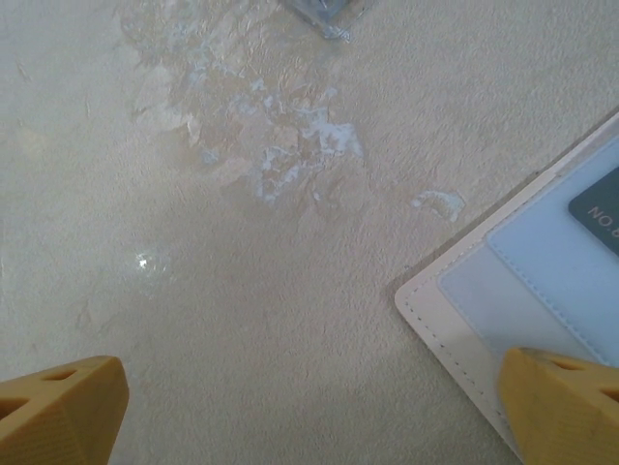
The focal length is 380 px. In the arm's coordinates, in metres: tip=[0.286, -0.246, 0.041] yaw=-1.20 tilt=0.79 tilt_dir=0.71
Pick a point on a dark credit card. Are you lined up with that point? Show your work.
Dark credit card: pixel (598, 210)
Spot straight below the gripper: (334, 362)
Error right in the image ≈ 0.074 m
Error up in the image ≈ 0.040 m
Image right, in the arm's axes = (cos(yaw), sin(yaw)) = (cos(-1.20), sin(-1.20)) = (0.362, -0.932)
Image up, in the arm's axes = (-sin(yaw), cos(yaw)) = (0.932, 0.362)
Move = error right × image right + error up × image up = 0.074 × (0.362, -0.932) + 0.040 × (0.932, 0.362) = (0.064, -0.054) m
New position = tip + move = (0.286, -0.246) + (0.064, -0.054) = (0.350, -0.300) m
Length of the move = √(0.064² + (-0.054)²) = 0.084 m
Lined up (within 0.02 m)? 0.084 ≥ 0.02, so no
